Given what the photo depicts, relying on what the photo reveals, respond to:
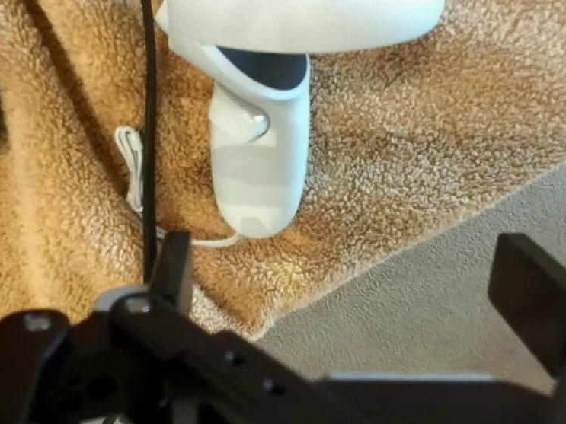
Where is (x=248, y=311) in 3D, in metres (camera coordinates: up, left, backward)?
(-0.051, 0.018, -0.287)

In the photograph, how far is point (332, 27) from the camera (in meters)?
0.17

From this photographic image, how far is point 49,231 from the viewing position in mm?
226

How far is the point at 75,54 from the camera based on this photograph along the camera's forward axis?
0.690ft

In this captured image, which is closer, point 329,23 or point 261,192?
point 329,23

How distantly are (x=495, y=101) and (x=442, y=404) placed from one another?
21.3 cm

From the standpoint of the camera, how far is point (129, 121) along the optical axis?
22.8cm

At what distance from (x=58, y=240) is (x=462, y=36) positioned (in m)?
0.20

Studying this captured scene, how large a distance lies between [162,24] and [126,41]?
0.068 feet

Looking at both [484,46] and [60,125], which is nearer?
[60,125]

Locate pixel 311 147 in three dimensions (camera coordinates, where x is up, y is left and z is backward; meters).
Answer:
(0.031, -0.013, -0.263)

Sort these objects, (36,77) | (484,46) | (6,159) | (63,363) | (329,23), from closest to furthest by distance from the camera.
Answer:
(63,363), (329,23), (36,77), (6,159), (484,46)

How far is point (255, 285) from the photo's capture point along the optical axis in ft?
0.92

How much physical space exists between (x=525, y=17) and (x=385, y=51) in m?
0.07

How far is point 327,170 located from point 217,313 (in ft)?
0.30

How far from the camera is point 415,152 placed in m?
0.27

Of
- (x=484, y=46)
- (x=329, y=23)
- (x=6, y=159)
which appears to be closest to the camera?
(x=329, y=23)

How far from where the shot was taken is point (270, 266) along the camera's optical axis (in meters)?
0.28

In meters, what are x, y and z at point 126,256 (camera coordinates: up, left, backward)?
(-0.020, 0.069, -0.241)

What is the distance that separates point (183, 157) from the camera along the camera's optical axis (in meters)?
0.24

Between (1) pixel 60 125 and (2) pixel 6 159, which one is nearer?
(1) pixel 60 125

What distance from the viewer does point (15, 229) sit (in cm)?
24.5

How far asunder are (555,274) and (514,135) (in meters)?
0.16
